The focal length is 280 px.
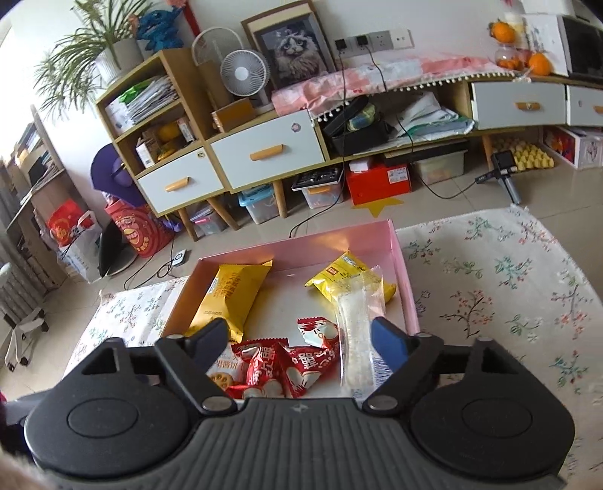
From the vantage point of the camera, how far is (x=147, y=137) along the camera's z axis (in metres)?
0.975

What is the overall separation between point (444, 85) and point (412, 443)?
112.1 cm

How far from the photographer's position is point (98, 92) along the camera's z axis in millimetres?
915

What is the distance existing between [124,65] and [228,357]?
112.7cm

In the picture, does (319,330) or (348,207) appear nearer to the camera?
(319,330)

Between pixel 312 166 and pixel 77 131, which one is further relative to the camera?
pixel 77 131

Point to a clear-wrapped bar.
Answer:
[354,339]

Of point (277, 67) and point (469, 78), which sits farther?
point (277, 67)

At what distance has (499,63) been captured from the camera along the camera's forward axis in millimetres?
693

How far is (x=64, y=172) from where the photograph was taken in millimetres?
1298

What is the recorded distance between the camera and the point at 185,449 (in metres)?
0.041

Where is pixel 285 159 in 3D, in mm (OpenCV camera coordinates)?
(-49, -335, 934)

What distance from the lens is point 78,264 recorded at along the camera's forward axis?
51.54 inches

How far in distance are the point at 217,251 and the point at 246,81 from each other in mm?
683

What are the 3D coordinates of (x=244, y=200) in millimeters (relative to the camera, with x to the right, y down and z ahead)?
(-222, -225, 1101)

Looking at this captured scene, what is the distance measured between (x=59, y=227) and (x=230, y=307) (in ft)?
5.202

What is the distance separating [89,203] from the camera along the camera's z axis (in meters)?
1.448

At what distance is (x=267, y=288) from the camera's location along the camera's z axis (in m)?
0.341
